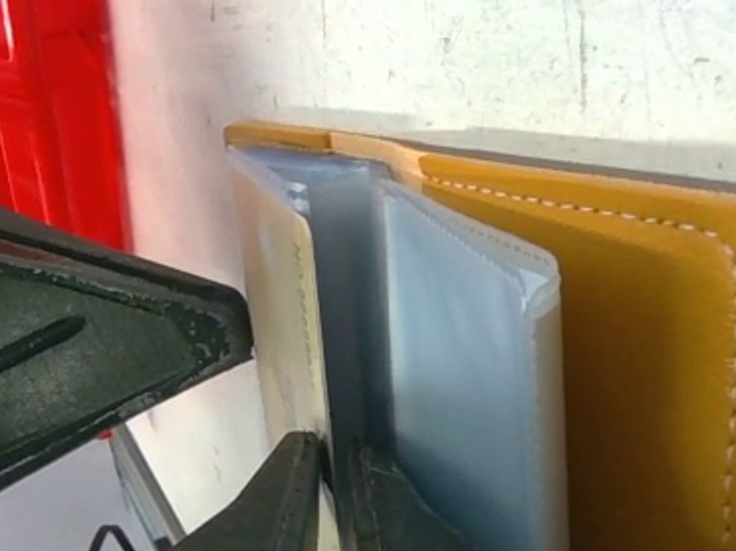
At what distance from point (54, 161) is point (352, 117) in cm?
23.8

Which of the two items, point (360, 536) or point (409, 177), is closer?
point (360, 536)

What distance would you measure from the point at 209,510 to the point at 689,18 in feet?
1.221

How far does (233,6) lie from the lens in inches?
7.73

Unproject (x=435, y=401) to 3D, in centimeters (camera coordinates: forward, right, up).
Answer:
(11.8, 0.9, -1.7)

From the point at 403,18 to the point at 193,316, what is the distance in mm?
82

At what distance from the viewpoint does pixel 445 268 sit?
0.109m

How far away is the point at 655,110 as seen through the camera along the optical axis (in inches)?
3.48

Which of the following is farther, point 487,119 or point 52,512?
point 52,512

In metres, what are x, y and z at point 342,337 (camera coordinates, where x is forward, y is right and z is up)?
(0.135, -0.004, -0.010)

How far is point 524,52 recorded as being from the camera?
4.15 inches

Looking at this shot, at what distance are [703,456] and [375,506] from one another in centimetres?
4.0

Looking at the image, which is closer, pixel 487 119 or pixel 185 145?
pixel 487 119

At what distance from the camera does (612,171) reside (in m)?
0.096

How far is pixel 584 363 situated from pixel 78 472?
2.446 feet

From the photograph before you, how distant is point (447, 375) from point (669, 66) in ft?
0.154

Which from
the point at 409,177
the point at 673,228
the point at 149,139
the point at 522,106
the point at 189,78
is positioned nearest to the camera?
the point at 673,228

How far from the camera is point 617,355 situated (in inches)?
3.73

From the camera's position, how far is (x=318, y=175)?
0.139 metres

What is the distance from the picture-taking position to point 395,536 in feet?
0.311

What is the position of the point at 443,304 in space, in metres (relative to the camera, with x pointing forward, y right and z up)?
(0.111, 0.010, -0.004)

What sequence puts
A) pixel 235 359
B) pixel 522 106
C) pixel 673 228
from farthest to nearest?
pixel 235 359
pixel 522 106
pixel 673 228

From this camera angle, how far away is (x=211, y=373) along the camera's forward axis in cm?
18.5
